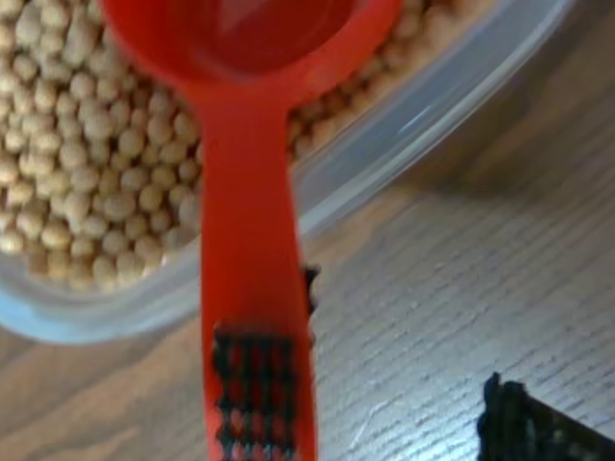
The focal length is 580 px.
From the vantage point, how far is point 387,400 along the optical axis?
0.600ft

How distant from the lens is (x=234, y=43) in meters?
0.13

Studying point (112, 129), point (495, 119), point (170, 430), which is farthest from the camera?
point (170, 430)

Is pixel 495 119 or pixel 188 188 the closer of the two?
pixel 188 188

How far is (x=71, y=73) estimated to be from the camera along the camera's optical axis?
0.446 feet

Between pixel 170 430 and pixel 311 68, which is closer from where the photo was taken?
pixel 311 68

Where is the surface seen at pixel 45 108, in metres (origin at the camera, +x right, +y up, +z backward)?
(-0.064, 0.030, -0.133)

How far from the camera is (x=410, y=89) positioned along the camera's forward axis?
11.3 cm

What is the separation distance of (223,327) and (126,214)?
0.146 ft

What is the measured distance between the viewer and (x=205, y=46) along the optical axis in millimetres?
126

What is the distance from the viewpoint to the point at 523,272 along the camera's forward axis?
17.3 centimetres

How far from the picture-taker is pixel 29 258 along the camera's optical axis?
13.1 centimetres

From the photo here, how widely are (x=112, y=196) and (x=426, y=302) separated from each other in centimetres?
9.8

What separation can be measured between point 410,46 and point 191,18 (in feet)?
0.16

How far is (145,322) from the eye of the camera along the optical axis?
0.400ft

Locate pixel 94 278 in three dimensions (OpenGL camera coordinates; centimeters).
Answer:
(-5.0, -1.1, -13.0)

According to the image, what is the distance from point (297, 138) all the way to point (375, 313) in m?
0.07

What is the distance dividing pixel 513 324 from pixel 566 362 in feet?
0.06

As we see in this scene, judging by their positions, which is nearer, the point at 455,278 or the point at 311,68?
the point at 311,68

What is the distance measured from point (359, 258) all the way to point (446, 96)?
0.08 meters

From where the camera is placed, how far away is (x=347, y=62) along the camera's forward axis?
0.12 m

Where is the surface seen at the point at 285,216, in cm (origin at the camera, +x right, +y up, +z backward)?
(-0.4, 0.2, -10.3)

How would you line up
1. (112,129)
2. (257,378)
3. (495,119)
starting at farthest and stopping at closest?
(495,119) → (112,129) → (257,378)
